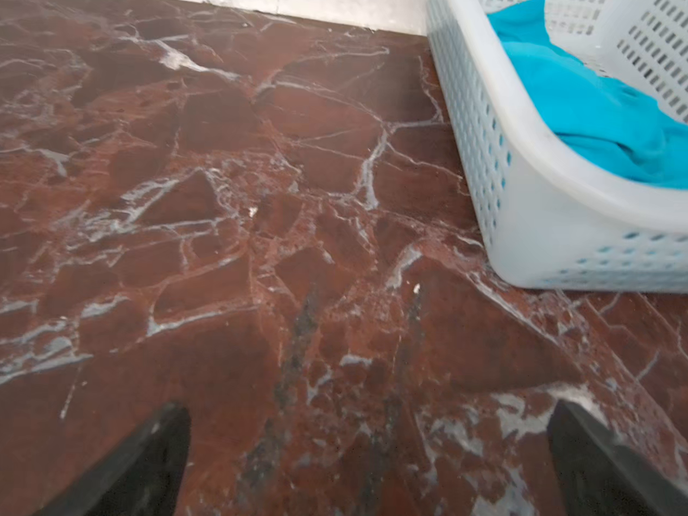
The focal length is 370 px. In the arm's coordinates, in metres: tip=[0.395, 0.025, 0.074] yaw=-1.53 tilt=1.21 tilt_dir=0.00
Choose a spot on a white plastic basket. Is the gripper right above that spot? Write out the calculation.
White plastic basket: pixel (562, 219)
Spot straight below the gripper: (343, 469)
Offset right in the picture ≈ 0.071 m
Offset up in the picture ≈ 0.058 m
Picture right, in the arm's axes = (cos(yaw), sin(yaw)) = (cos(-1.53), sin(-1.53)) = (0.041, -0.999)
Picture up, in the arm's axes = (-sin(yaw), cos(yaw)) = (0.999, 0.041)
Move = offset right × picture right + offset up × picture up = 0.071 × (0.041, -0.999) + 0.058 × (0.999, 0.041) = (0.061, -0.069) m
New position = tip + move = (0.395, 0.025) + (0.061, -0.069) = (0.456, -0.044) m
Distance to move = √(0.061² + (-0.069)²) = 0.092 m
Lined up (within 0.02 m)? 0.092 ≥ 0.02, so no
